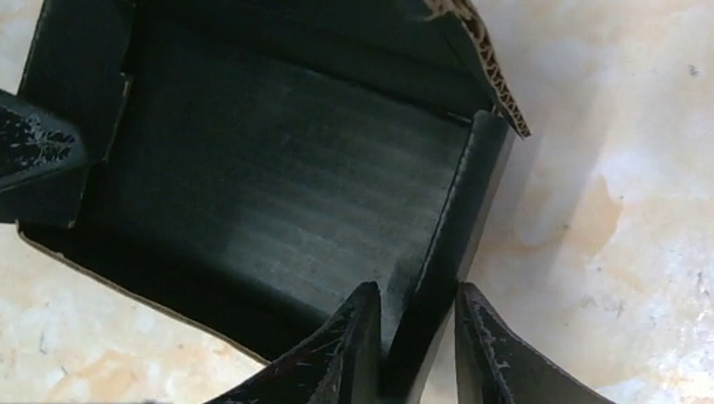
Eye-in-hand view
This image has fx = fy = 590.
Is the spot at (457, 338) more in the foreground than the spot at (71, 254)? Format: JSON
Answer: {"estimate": true}
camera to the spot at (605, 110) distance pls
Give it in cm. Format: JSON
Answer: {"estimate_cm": 15.2}
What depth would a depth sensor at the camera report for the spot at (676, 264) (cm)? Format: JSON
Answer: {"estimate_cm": 14.5}
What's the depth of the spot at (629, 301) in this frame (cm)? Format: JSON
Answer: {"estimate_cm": 14.9}
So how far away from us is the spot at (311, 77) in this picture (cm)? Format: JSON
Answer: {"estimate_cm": 17.5}
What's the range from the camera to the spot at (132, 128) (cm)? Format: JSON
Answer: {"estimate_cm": 20.0}
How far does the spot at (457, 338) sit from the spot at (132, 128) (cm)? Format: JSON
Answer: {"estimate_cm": 12.3}
